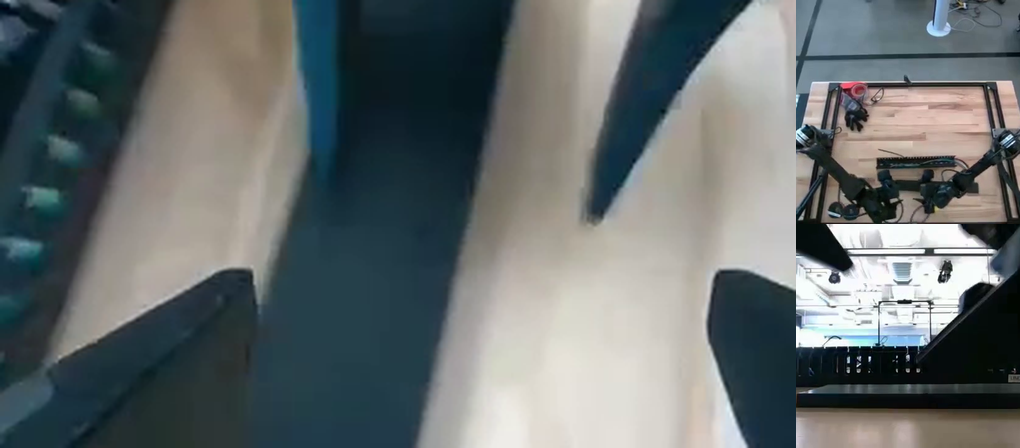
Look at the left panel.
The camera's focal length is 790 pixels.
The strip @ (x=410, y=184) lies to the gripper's left.
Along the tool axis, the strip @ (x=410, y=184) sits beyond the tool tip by 13.5 centimetres.
